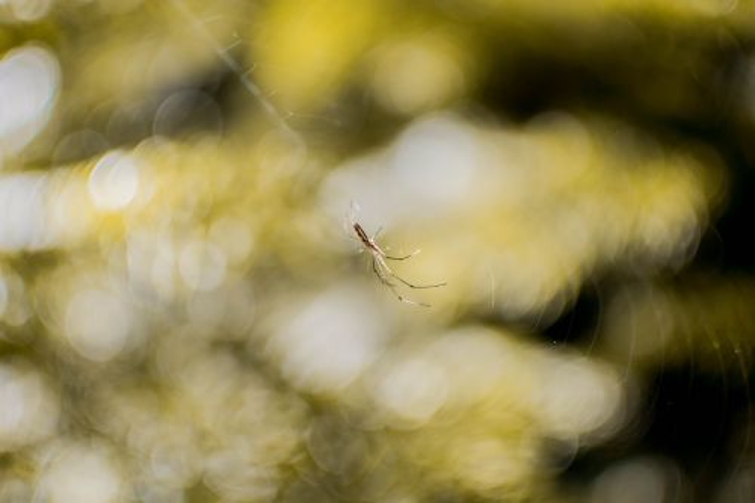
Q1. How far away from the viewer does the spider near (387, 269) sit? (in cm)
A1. About 29.3 centimeters

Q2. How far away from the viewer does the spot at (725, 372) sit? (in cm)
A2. About 35.9 centimeters

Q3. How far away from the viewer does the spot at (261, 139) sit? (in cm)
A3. About 29.4 centimeters

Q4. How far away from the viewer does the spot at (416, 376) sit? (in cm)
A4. About 30.0 centimeters

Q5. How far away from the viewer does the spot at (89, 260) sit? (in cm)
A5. About 29.0 centimeters

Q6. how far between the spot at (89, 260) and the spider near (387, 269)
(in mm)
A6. About 58 millimeters

